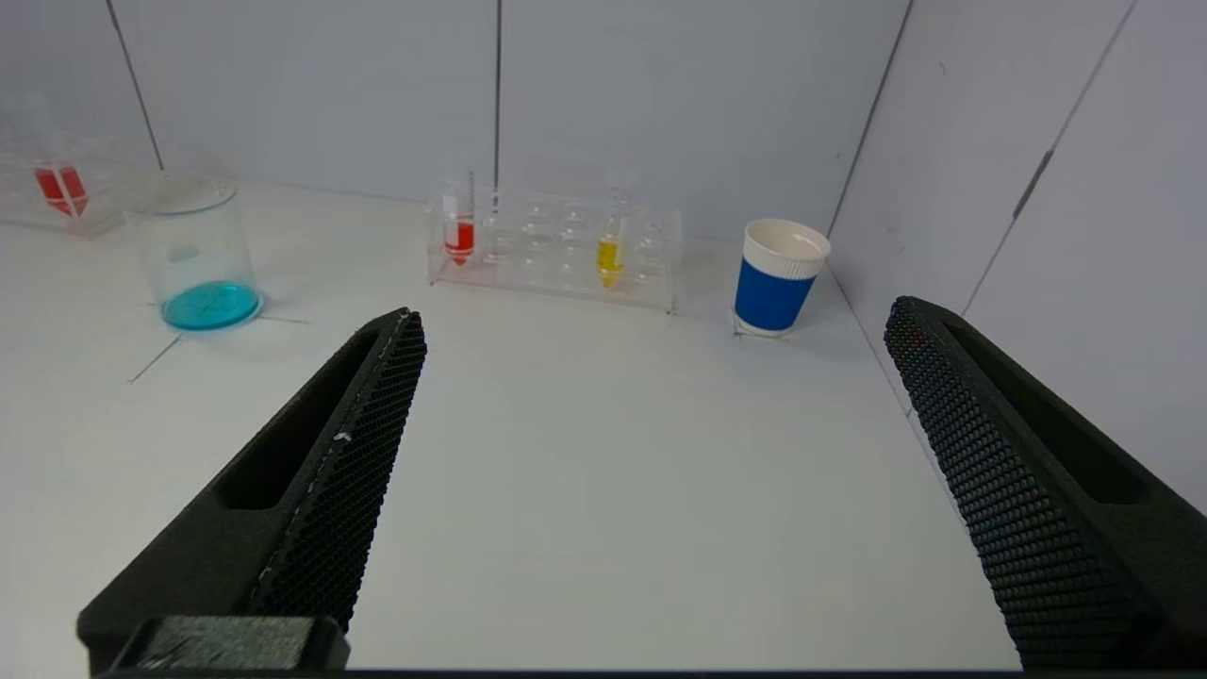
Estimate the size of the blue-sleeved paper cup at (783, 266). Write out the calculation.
Actual span ≈ 10.8 cm
Edges: (773, 336), (790, 222)
Span in the image = √((790 − 773)² + (336 − 222)²) = 115 px
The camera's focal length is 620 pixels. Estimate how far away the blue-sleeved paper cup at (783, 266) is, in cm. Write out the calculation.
Distance from the camera = focal length × actual span ÷ span in the image = 620 × 10.8 ÷ 115 = 58.2 cm
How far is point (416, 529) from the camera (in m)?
0.362
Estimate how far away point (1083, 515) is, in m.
0.074
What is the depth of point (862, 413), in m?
0.498
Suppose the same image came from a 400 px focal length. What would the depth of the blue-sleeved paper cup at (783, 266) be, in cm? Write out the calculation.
Distance from the camera = focal length × actual span ÷ span in the image = 400 × 10.8 ÷ 115 = 37.6 cm
